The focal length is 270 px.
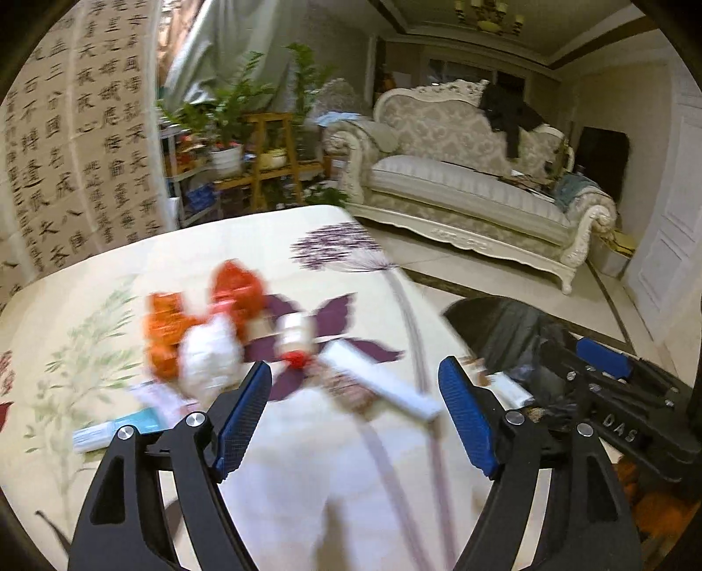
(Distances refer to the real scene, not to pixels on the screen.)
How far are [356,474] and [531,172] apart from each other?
7.078 ft

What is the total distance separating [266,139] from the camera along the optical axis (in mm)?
1062

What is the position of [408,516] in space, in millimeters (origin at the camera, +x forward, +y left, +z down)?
(113, -31, 126)

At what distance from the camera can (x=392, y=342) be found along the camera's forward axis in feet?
0.707

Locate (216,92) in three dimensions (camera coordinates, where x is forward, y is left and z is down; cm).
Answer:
(82.0, 61.1, -90.1)

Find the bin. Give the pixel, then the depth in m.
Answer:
[505, 330], 0.384 m

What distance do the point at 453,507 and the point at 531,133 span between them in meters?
2.270

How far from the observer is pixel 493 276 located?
1.423m

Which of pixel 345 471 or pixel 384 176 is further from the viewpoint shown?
pixel 384 176

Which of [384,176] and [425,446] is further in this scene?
[384,176]

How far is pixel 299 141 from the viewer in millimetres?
1128

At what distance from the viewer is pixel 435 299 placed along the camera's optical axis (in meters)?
1.252

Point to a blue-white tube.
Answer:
(98, 437)

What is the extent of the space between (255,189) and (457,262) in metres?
1.166

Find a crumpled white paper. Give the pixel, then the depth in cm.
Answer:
(211,358), 14.7 cm

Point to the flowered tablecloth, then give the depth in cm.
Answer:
(132, 272), 26.8 cm

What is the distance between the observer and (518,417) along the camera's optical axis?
6.8 centimetres

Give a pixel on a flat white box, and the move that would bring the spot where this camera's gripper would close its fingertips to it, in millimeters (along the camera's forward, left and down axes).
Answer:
(382,384), offset (40, -19, 25)

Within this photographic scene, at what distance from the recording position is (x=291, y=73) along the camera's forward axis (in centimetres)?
121.2

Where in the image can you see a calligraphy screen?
[75, 145]

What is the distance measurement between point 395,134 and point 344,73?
97.35 inches

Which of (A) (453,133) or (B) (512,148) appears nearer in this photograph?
(B) (512,148)

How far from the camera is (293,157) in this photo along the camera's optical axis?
1.118m
